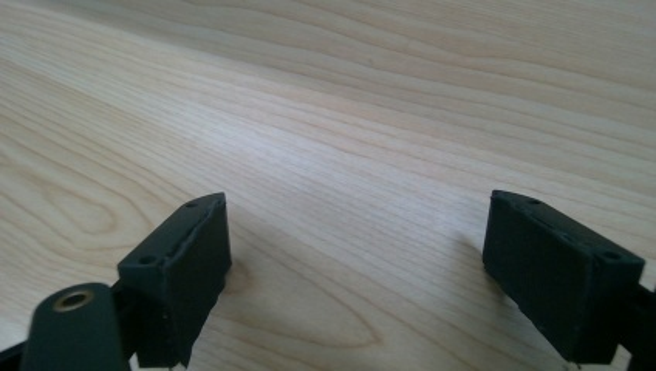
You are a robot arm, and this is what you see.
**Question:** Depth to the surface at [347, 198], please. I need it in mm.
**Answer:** 113 mm

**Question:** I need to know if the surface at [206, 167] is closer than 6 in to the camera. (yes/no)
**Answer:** yes

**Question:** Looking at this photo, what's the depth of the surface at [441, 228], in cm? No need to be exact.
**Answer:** 11 cm

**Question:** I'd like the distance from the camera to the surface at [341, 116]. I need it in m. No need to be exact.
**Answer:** 0.13 m

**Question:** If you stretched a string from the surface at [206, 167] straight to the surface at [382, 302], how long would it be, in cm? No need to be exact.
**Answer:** 7 cm

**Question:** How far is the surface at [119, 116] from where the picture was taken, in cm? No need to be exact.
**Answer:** 13 cm

